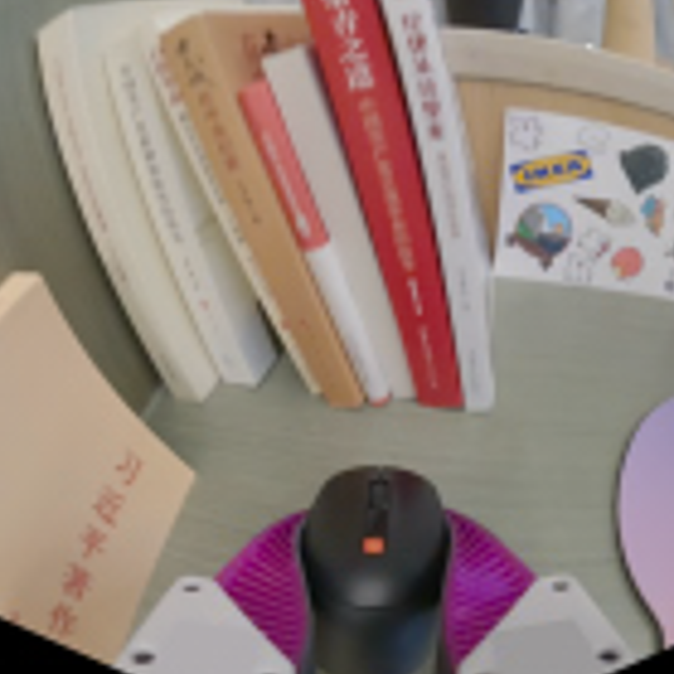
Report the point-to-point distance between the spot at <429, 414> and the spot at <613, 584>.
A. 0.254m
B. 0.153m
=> B
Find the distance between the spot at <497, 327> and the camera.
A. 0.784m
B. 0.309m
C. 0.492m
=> B
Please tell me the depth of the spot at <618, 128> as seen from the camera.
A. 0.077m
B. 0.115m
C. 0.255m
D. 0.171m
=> C
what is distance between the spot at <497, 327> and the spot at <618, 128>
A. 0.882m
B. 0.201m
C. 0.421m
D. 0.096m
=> B
